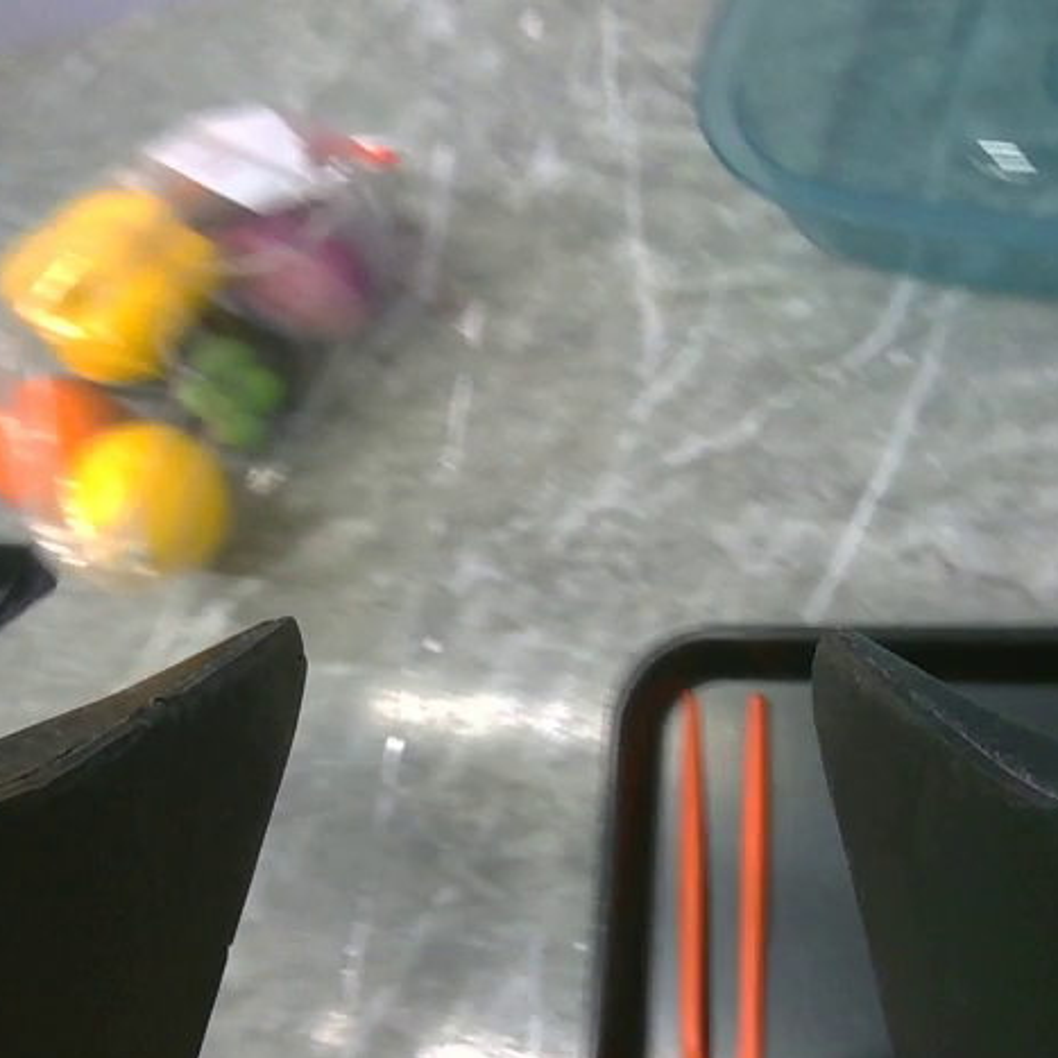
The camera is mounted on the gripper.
How broad is the yellow pepper, in inches?

3.1

How far is the yellow pepper from where the picture was taken, in inches?

14.3

